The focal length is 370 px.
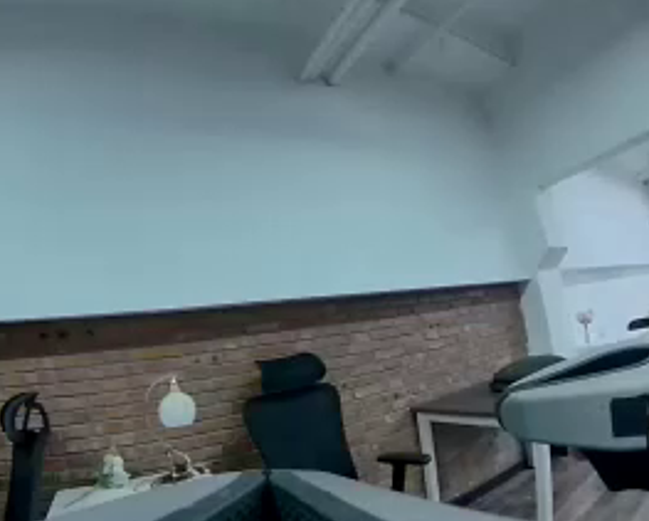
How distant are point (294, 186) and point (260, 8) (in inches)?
44.38

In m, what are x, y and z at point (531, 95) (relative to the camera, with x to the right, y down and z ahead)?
(1.765, -1.402, 2.903)

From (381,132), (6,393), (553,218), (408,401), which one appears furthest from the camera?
(553,218)

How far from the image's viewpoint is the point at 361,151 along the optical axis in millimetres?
2271

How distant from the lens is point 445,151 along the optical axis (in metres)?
2.744

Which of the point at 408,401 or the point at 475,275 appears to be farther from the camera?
the point at 475,275

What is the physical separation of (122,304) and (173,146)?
31.11 inches

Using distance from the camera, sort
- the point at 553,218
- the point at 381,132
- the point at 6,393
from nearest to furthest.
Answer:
the point at 6,393 → the point at 381,132 → the point at 553,218

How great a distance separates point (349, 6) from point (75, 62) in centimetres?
140.7

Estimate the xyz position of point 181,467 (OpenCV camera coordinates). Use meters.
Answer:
(-0.533, 0.795, 1.217)

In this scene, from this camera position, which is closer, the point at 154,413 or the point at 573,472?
the point at 154,413

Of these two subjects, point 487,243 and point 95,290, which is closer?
point 95,290

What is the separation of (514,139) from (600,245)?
1726 millimetres

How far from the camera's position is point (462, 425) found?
2.278 metres

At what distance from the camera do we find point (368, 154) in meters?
2.300

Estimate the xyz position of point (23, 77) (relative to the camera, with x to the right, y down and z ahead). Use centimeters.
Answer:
(-137.0, -90.3, 132.6)

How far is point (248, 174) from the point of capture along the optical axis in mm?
1806

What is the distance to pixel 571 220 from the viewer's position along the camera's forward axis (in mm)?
3291

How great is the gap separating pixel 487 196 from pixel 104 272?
2.726 metres

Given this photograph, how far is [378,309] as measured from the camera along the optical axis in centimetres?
216.4

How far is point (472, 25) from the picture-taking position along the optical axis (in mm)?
2663

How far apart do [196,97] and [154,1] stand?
663 millimetres

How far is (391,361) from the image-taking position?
2115 millimetres
